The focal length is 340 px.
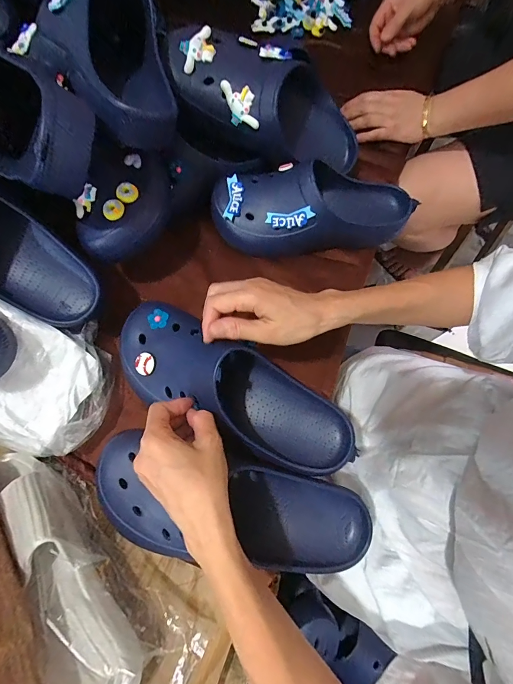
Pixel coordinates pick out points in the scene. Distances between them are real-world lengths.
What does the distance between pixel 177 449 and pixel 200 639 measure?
0.745 feet

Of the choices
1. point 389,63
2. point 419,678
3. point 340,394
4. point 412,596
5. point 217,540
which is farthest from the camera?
point 389,63

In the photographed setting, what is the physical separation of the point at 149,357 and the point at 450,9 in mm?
781

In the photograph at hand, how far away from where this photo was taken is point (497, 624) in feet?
0.78

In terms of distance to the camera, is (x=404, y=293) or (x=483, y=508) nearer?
(x=483, y=508)

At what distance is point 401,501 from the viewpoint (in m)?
0.41

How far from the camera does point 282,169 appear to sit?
1.508 feet

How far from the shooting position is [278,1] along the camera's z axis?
675mm

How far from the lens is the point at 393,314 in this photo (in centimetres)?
36.8

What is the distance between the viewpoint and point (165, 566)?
0.38 metres

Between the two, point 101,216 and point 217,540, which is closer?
point 217,540

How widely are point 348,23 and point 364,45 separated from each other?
0.318 ft

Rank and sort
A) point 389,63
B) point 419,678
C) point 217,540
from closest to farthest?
point 217,540
point 419,678
point 389,63

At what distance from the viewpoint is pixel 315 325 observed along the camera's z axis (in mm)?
333

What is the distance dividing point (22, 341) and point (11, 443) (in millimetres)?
116

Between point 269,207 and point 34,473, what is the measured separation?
1.377 feet

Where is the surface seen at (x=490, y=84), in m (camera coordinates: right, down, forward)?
(0.326, -0.359, 0.471)

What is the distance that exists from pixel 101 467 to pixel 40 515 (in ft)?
0.21

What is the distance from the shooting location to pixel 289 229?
45.6cm

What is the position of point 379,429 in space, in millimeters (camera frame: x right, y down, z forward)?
(180, 128, 495)

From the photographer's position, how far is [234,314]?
339mm

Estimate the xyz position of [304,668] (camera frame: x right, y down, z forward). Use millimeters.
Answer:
(35, 240, 250)

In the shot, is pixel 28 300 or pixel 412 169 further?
pixel 412 169
